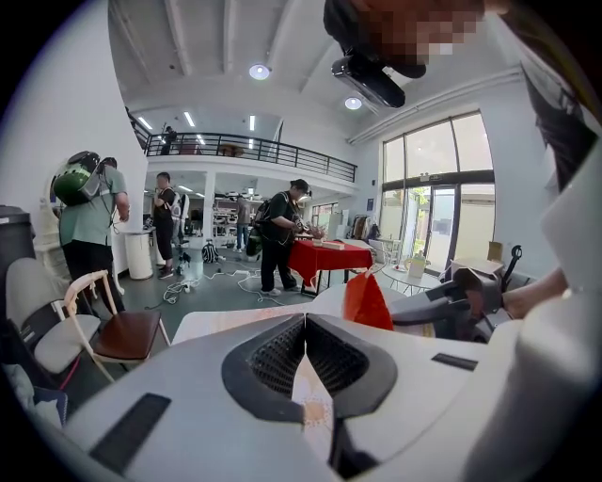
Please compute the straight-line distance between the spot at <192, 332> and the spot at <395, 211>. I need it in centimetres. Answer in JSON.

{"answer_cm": 531.8}

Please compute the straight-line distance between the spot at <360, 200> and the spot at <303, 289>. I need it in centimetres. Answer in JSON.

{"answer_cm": 455.3}

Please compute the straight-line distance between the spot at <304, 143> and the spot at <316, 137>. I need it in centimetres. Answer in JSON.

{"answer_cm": 57.9}

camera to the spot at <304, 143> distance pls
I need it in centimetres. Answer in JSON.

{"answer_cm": 461.4}

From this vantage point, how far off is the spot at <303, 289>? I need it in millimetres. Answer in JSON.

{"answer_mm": 1928}

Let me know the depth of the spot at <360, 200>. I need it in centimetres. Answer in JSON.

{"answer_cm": 514.8}

